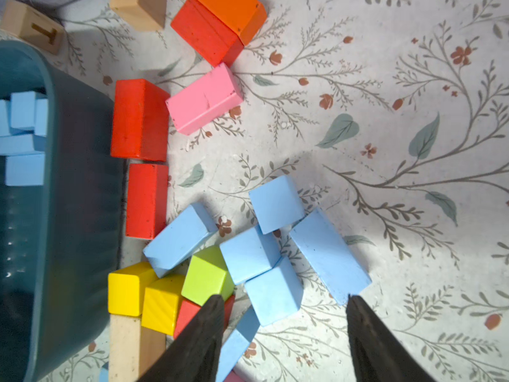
Operator: Pushing it toward the image centre, which direction does the blue cube at (174, 244) go: left or right?
Options: right | left
Robot: right
Operator: If this photo were printed on thin paper and viewed through the back against a light, would the blue cube at (174, 244) appear to the left or right of the blue block at (323, 245)?
Options: left | right
Robot: right
